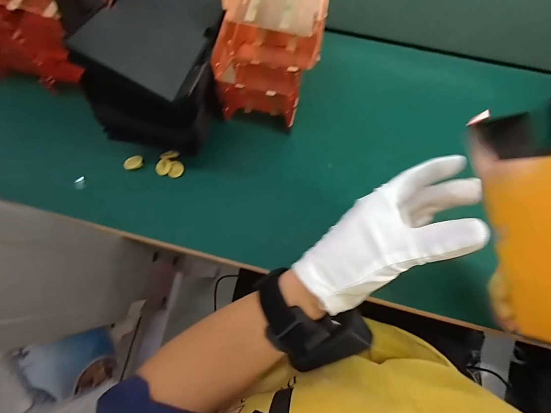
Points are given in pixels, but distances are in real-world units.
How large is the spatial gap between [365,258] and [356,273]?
1.2cm

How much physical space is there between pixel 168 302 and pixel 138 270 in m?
0.14

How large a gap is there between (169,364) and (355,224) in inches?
7.34

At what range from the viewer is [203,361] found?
0.762 ft

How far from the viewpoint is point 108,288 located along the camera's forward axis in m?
0.32

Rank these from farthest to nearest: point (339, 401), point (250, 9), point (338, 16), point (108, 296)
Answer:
point (338, 16) → point (108, 296) → point (250, 9) → point (339, 401)

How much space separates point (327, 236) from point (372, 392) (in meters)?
0.12

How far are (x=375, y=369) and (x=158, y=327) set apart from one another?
0.40m

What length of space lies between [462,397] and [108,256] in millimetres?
337

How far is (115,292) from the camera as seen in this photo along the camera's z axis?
33.5cm

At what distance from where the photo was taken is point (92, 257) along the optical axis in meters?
0.28

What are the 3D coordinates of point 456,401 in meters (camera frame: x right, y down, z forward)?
(0.128, 0.138, 0.199)

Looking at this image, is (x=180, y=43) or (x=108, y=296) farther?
(x=108, y=296)

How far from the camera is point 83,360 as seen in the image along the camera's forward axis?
315 mm

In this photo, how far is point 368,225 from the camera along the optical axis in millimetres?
189

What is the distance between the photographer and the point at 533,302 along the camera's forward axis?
201 mm

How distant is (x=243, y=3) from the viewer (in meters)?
0.25

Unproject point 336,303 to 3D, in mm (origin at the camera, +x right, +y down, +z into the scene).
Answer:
(42, 67, 193)

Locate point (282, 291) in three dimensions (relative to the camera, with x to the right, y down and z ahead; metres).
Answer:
(0.005, 0.063, 0.208)

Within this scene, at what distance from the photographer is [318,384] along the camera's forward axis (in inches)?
8.56

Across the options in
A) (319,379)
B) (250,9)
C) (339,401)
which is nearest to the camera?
(339,401)

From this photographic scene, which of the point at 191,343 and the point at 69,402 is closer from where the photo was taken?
the point at 191,343

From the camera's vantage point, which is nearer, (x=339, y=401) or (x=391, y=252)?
(x=391, y=252)
